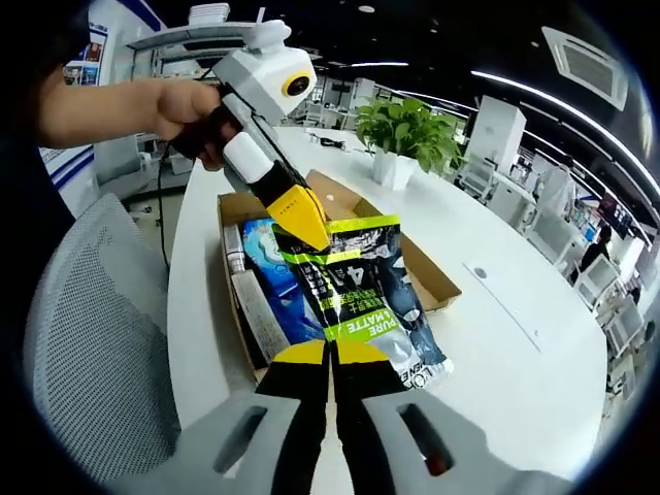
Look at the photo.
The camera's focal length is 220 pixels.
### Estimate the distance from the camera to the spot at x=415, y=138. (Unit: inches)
23.4

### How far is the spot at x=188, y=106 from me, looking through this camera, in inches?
4.8

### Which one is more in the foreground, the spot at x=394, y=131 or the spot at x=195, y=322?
spot at x=195, y=322

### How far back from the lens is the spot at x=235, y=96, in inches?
4.6

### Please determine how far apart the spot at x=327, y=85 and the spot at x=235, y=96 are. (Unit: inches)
293.9

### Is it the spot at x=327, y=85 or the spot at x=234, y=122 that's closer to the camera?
spot at x=234, y=122

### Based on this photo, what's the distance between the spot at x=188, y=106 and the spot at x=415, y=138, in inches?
25.4

